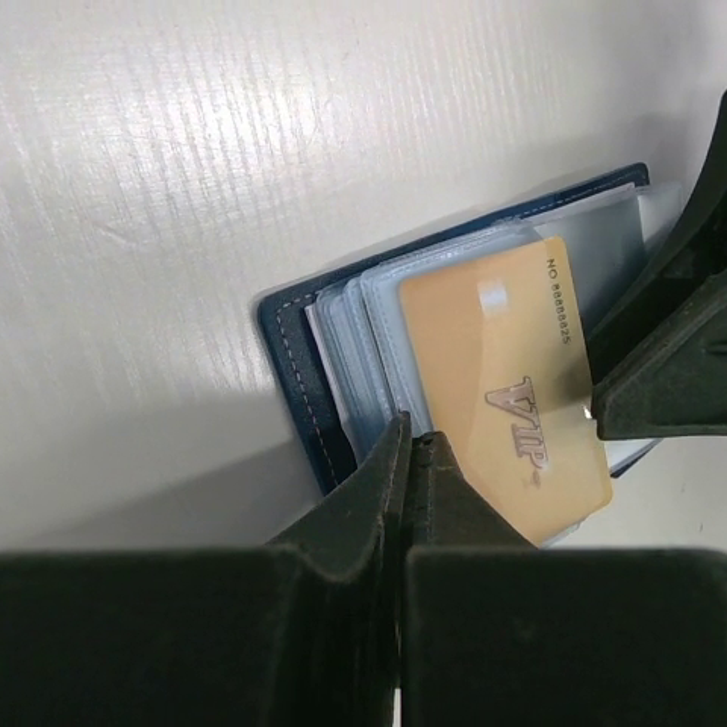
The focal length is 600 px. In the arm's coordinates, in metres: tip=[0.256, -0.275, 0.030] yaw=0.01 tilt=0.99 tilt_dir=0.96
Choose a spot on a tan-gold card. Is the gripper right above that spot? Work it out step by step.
Tan-gold card: at (494, 321)
Going straight down, the gripper lands at: (382, 433)
Offset right in the picture ≈ 0.022 m
Offset up in the picture ≈ 0.030 m
Picture right, in the arm's axes = (cos(yaw), sin(yaw)) = (cos(0.01), sin(0.01)) = (1.000, 0.010)
Picture up, in the arm's axes = (-sin(yaw), cos(yaw)) = (-0.010, 1.000)
Move = offset right * picture right + offset up * picture up = 0.022 * (1.000, 0.010) + 0.030 * (-0.010, 1.000) = (0.022, 0.030) m
New position = tip + move = (0.256, -0.275) + (0.022, 0.030) = (0.278, -0.245) m
Length of the move = sqrt(0.022^2 + 0.030^2) = 0.037 m
Lined up (within 0.02 m)? 0.037 >= 0.02, so no
